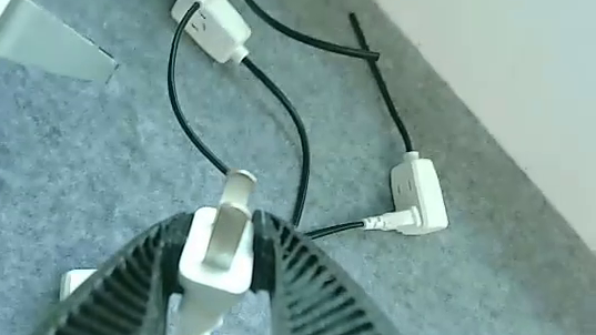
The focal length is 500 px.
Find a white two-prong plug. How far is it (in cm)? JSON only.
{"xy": [215, 259], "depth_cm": 10.9}
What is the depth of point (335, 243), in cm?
32.0
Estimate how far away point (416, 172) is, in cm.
34.1
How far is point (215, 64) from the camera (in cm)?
33.1
